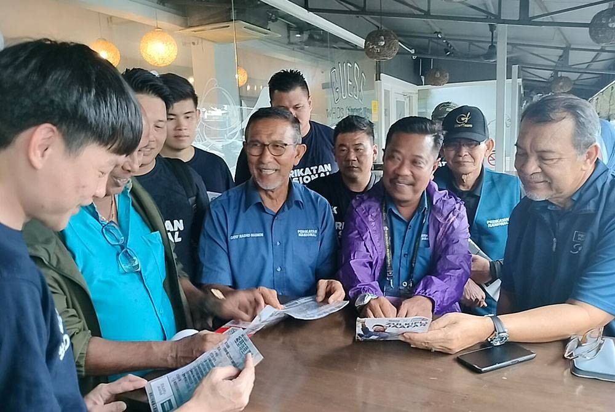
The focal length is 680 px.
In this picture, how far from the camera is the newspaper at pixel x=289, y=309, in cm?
~170.8 centimetres

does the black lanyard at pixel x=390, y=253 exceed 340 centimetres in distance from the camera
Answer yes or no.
No

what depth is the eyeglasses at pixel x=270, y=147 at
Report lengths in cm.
~206.1 centimetres

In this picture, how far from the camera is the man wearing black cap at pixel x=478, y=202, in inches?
~92.2 inches

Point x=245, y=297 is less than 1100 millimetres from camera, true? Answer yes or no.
No

